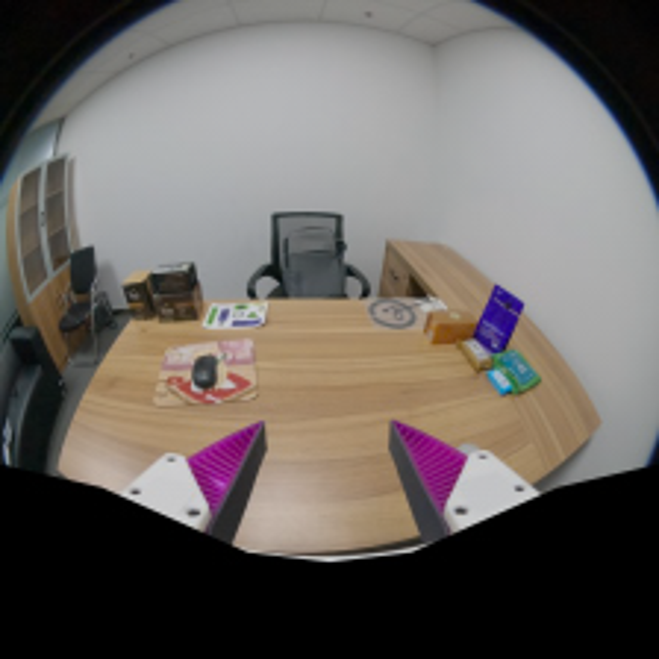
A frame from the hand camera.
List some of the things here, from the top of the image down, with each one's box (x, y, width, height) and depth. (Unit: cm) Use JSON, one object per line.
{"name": "black office chair", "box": [247, 212, 124, 88], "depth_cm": 135.0}
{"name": "dark brown box", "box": [150, 262, 47, 32], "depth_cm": 64.7}
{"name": "dark brown box", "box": [124, 271, 29, 50], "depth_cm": 63.9}
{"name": "dark brown box", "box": [153, 282, 50, 39], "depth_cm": 68.4}
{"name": "blue purple box", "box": [474, 285, 50, 68], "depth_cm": 64.6}
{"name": "colorful sticker sheet", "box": [203, 303, 65, 27], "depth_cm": 76.4}
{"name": "orange cardboard box", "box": [424, 309, 53, 35], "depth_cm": 67.9}
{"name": "red beige mouse pad", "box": [153, 338, 103, 68], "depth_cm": 56.1}
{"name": "small yellow box", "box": [456, 338, 35, 33], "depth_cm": 62.8}
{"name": "green packet", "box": [491, 350, 50, 44], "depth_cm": 57.4}
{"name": "black computer mouse", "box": [191, 356, 27, 32], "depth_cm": 52.6}

